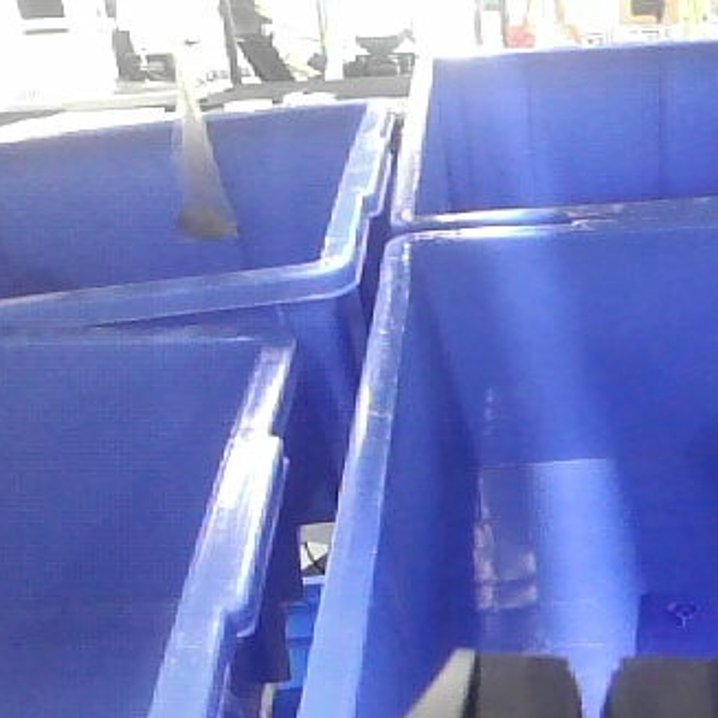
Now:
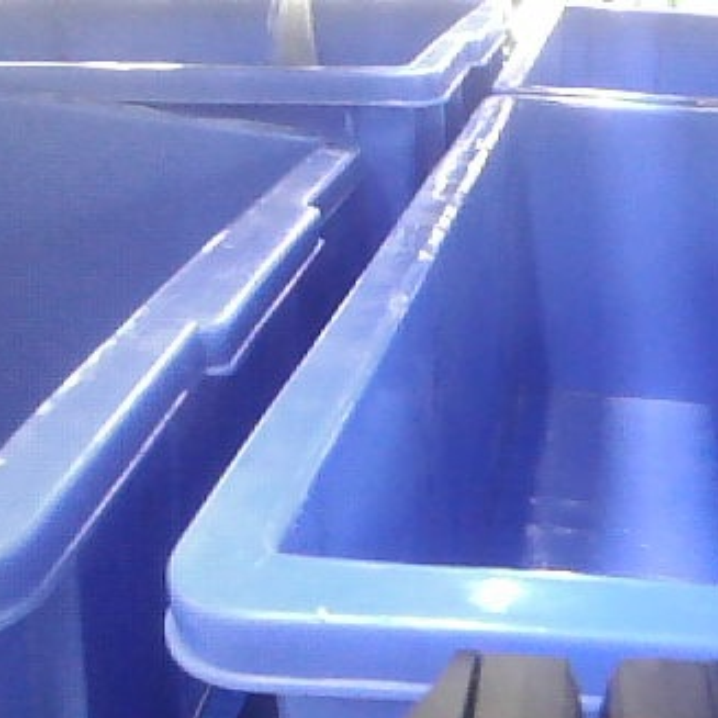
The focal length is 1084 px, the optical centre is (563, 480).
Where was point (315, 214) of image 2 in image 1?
[278, 443]
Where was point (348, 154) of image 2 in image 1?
[286, 352]
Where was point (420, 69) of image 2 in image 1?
[332, 260]
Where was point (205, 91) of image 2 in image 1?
[155, 308]
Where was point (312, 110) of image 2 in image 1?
[249, 311]
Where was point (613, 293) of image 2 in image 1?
[521, 383]
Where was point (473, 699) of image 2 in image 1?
on the gripper
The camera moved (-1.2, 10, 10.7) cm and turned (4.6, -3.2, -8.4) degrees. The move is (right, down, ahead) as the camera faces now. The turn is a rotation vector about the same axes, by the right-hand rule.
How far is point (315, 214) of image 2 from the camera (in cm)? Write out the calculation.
Match in image 1: (278, 443)
Lens distortion: small
Corrected for the turn = (278, 443) rotated by (-4.6, 3.2, 8.4) degrees = (344, 493)
Shift in y = 493 - 214 = 279 px
Pixels from centre = 493 - 480 = 13 px
Depth = (focal length * move down - pixels from centre * move ahead) / shift = (1084 * 10 - 13 * 10.7) / 279 = (10840 - 139.1) / 279 = 10700.9 / 279 = 38.4 cm
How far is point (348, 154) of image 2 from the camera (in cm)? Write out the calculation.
Match in image 1: (286, 352)
Lens distortion: small
Corrected for the turn = (286, 352) rotated by (-4.6, 3.2, 8.4) degrees = (366, 406)
Shift in y = 406 - 154 = 252 px
Pixels from centre = 406 - 480 = -74 px
Depth = (focal length * move down - pixels from centre * move ahead) / shift = (1084 * 10 - (-74) * 10.7) / 252 = (10840 - (-791.8)) / 252 = 11631.8 / 252 = 46.2 cm
